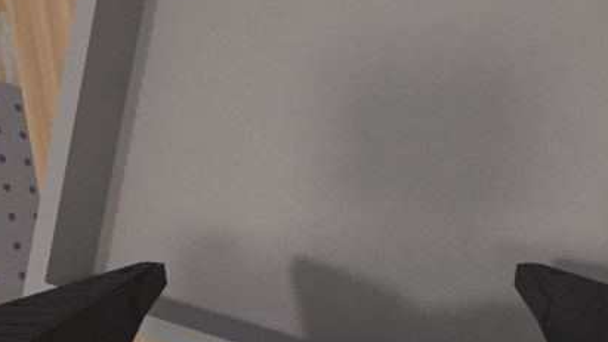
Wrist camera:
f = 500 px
<question>For this frame, decide whether the end effector is aligned with the tray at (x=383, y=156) to within 0.009 meters.
A. No
B. Yes</question>
<answer>A</answer>
<question>Distance from the jaw tips to point (x=151, y=27) along the approach axis?
A. 0.154 meters
B. 0.047 meters
C. 0.085 meters
D. 0.280 meters</question>
<answer>C</answer>
<question>Fingertips to point (x=332, y=219), what's the distance?
A. 0.110 meters
B. 0.046 meters
C. 0.071 meters
D. 0.029 meters</question>
<answer>B</answer>
<question>What horizontal-and-vertical displacement aligns the gripper with point (x=151, y=27)?
A. 0.066 meters to the right; 0.053 meters down
B. 0.066 meters to the left; 0.053 meters down
C. 0.066 meters to the left; 0.053 meters up
D. 0.066 meters to the right; 0.053 meters up</question>
<answer>C</answer>
<question>Along the approach direction, how far must the gripper still advance to reach the tray?
A. 0.032 meters
B. 0.049 meters</question>
<answer>B</answer>
